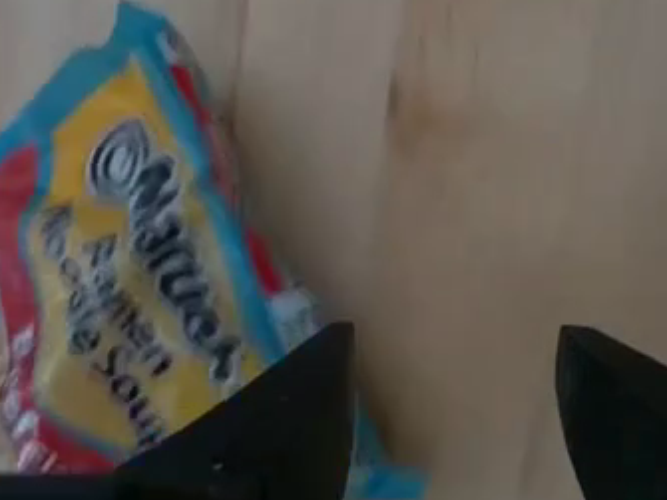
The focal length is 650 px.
[INFO] the surface at (520, 212) camera range: 14.5 cm
[INFO] the surface at (176, 355) camera distance: 14.3 cm
[INFO] the surface at (58, 415) camera depth: 14.8 cm
